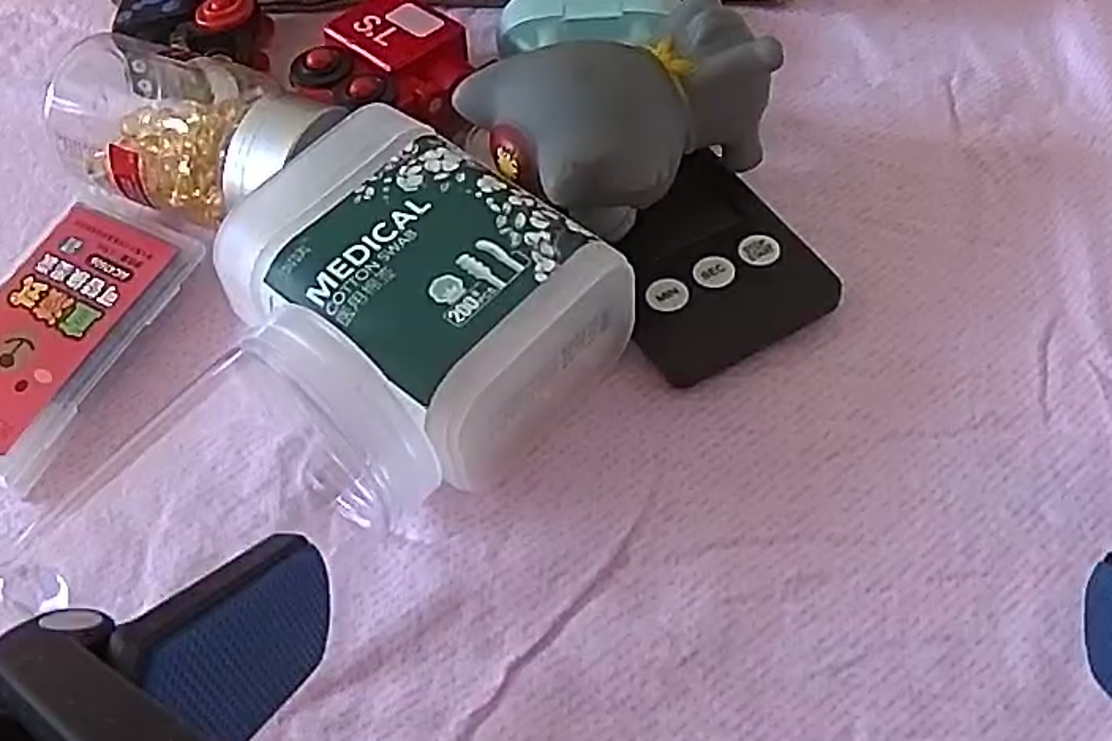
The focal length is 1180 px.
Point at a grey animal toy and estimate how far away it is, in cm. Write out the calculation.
Position in the image: (596, 128)
Edge pixels: (506, 175), (771, 38)
Size in the image = √((771 − 506)² + (175 − 38)²) = 298 px
Physical size ≈ 7.6 cm
Depth = focal length × physical size / size in the image = 1180 × 7.6 / 298 = 30.1 cm
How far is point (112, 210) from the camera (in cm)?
32.5
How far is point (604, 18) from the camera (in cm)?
34.6
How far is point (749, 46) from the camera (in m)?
0.297
